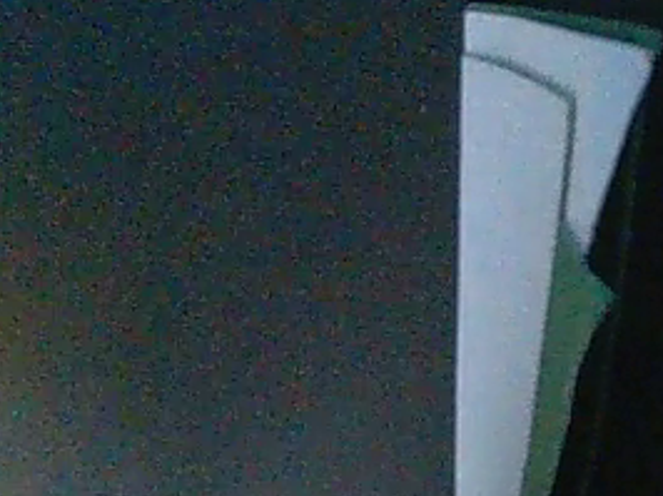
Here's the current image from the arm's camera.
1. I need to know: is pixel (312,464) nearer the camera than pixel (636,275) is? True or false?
false
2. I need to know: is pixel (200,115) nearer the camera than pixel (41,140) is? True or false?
true
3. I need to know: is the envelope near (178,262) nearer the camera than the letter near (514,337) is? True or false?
false
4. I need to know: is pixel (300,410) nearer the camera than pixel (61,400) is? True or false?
true
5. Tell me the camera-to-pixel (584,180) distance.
6.1 cm
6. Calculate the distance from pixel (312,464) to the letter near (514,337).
3.8 cm
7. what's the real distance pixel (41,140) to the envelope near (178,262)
2.7 cm
